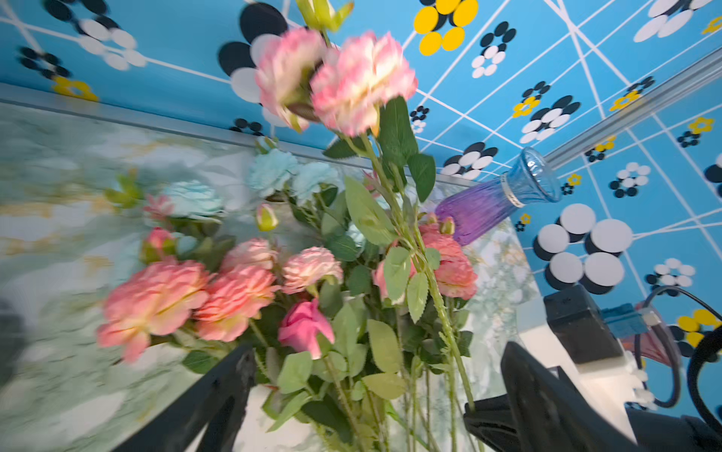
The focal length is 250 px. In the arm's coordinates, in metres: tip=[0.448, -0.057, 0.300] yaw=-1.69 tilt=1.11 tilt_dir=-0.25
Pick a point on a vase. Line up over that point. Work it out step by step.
Vase: pixel (477, 208)
Going straight down, the gripper lands at: (320, 388)
Offset right in the image ≈ 0.266 m
Offset up in the image ≈ 0.275 m
Image right, in the arm's axes = (cos(yaw), sin(yaw)) = (cos(-1.69), sin(-1.69)) = (-0.119, -0.993)
Image up, in the arm's axes = (-sin(yaw), cos(yaw)) = (0.993, -0.119)
Move = offset right × image right + offset up × image up = 0.266 × (-0.119, -0.993) + 0.275 × (0.993, -0.119) = (0.241, -0.297) m
Target = tip + move = (0.448, -0.057) + (0.241, -0.297) = (0.689, -0.354) m
Length of the move = √(0.241² + (-0.297)²) = 0.382 m
Lined up to begin with (within 0.02 m)? 0.382 ≥ 0.02, so no
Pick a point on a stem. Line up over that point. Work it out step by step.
Stem: pixel (327, 361)
Going straight down, the gripper lands at: (320, 388)
Offset right in the image ≈ 0.004 m
Offset up in the image ≈ 0.021 m
Image right, in the arm's axes = (cos(yaw), sin(yaw)) = (cos(-1.69), sin(-1.69)) = (-0.119, -0.993)
Image up, in the arm's axes = (-sin(yaw), cos(yaw)) = (0.993, -0.119)
Move = offset right × image right + offset up × image up = 0.004 × (-0.119, -0.993) + 0.021 × (0.993, -0.119) = (0.020, -0.006) m
Target = tip + move = (0.448, -0.057) + (0.020, -0.006) = (0.468, -0.063) m
Length of the move = √(0.020² + (-0.006)²) = 0.021 m
Lined up to begin with (within 0.02 m)? 0.021 ≥ 0.02, so no
